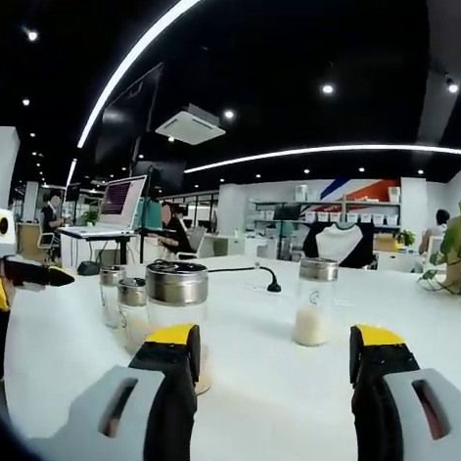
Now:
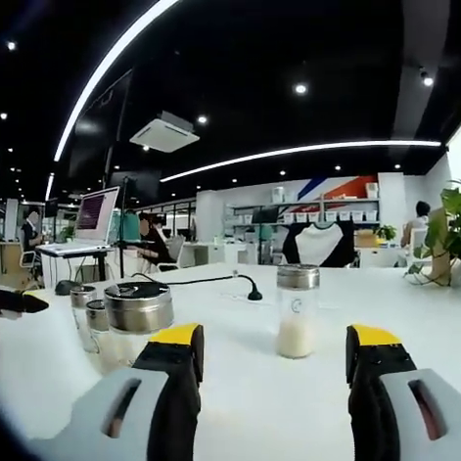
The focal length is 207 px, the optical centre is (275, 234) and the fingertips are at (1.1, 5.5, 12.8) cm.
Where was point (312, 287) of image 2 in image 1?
[331, 279]
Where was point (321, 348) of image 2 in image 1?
[333, 341]
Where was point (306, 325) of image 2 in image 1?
[322, 318]
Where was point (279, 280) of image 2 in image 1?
[301, 271]
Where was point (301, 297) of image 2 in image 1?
[320, 289]
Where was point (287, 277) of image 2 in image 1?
[308, 269]
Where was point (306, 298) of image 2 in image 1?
[324, 291]
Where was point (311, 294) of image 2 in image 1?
[329, 287]
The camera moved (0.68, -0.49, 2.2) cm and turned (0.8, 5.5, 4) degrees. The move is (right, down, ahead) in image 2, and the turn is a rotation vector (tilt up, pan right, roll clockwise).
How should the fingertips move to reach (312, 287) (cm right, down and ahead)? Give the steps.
Match in image 1: (331, 279)
Lens distortion: small
Corrected for the turn = (331, 279) rotated by (-0.8, -5.5, -4) degrees = (313, 278)
Parallax in y = 278 - 287 = -9 px, too small to triangulate
Depth by eye ≈ 23.7 cm
Right of the camera ≈ 4.5 cm
Down from the camera ≈ 6.2 cm
Offset = (right, down, depth) - fingertips = (4.5, 6.2, 23.7) - (1.1, 5.5, 12.8) = (3.4, 0.7, 10.9) cm
If I closed now, would that point be between the fingertips? no
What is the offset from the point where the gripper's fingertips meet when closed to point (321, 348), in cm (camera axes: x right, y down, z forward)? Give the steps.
Match in image 1: (333, 341)
Lens distortion: too large to triangulate
Depth by eye ≈ 25.5 cm
Right of the camera ≈ 6.5 cm
Down from the camera ≈ 16.1 cm
Offset = (right, down, depth) - fingertips = (6.5, 16.1, 25.5) - (1.1, 5.5, 12.8) = (5.4, 10.6, 12.7) cm
If I closed now, would that point be between the fingertips? no
